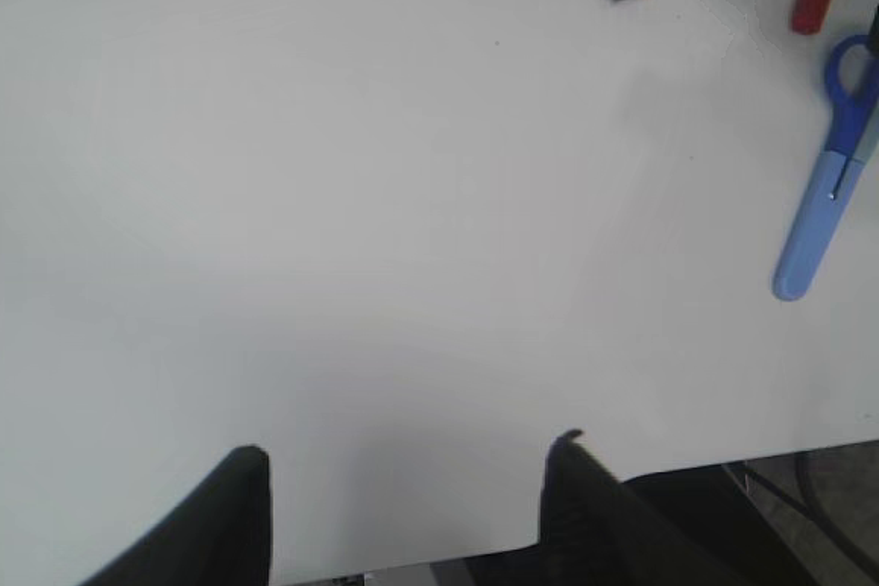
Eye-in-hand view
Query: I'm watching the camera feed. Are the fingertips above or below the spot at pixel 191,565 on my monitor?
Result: The fingertips appear above the spot at pixel 191,565 in the image.
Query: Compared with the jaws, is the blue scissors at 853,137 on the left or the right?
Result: Hmm, right.
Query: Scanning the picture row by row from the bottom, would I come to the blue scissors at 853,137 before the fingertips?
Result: No.
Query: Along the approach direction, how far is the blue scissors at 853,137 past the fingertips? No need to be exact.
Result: Still 24 cm.
